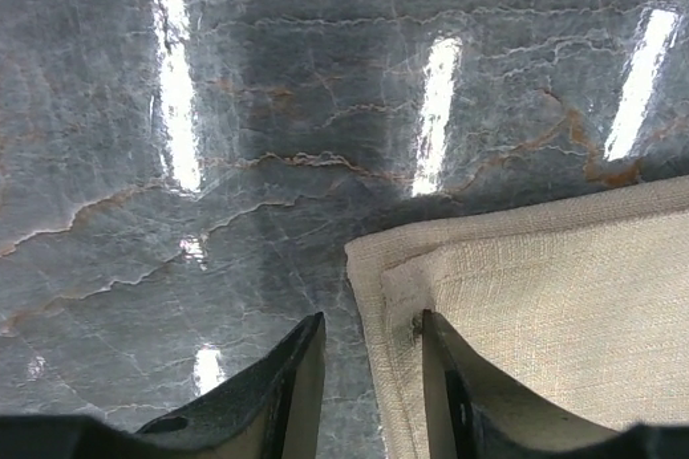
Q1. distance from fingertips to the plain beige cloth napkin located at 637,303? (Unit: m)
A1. 0.086

